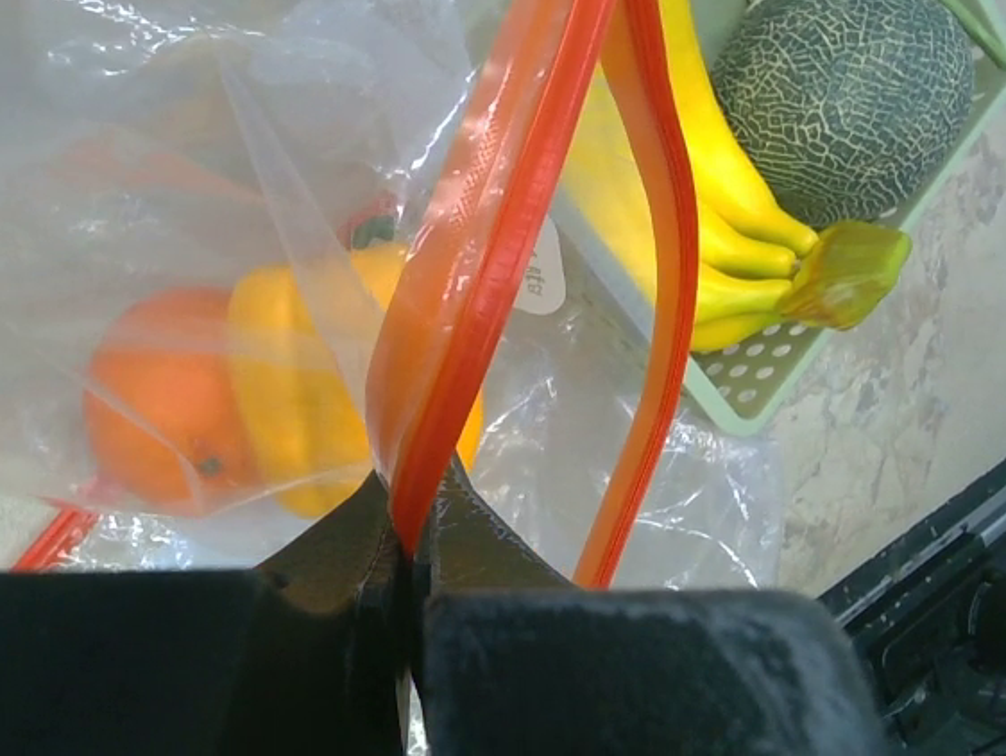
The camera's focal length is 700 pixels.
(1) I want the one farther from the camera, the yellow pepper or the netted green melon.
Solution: the netted green melon
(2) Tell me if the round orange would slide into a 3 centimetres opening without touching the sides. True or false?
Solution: false
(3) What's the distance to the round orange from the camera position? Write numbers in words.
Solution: twenty-six centimetres
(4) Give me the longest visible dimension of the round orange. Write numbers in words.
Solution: nine centimetres
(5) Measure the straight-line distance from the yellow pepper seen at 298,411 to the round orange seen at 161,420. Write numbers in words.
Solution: five centimetres
